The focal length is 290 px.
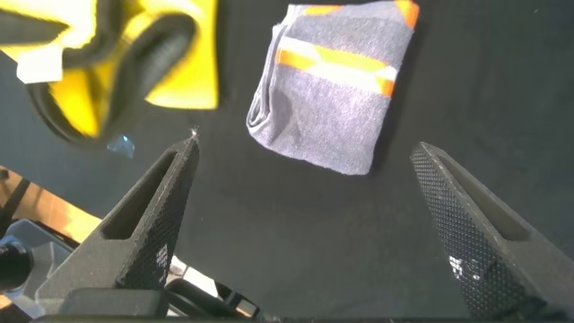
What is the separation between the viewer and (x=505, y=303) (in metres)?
0.07

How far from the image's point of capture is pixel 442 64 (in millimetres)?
346

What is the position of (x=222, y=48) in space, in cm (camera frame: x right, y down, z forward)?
(-9.4, -17.8, 44.3)

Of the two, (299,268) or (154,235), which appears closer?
(154,235)

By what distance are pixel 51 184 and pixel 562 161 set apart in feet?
2.62

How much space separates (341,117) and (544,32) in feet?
0.77

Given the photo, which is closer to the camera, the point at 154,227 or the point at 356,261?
the point at 154,227

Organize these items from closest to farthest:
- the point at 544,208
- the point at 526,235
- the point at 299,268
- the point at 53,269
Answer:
the point at 526,235 < the point at 544,208 < the point at 299,268 < the point at 53,269

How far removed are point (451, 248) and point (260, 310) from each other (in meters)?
0.40

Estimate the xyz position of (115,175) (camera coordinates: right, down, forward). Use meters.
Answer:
(-0.304, 0.019, 0.518)

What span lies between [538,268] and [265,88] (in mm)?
330

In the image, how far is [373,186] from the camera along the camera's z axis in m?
0.38

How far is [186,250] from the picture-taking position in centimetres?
47.7

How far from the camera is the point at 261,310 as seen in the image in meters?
0.44

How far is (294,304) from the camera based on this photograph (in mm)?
418

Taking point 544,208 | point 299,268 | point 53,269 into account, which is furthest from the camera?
point 53,269

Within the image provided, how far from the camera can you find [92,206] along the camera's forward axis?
536 millimetres

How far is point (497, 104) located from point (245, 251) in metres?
0.38

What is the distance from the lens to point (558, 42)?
30.8 cm

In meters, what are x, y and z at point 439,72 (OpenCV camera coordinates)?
(0.185, -0.111, 0.347)

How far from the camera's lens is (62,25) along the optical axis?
19.3 cm

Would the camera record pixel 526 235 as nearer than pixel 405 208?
Yes

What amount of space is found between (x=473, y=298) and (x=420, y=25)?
355 millimetres
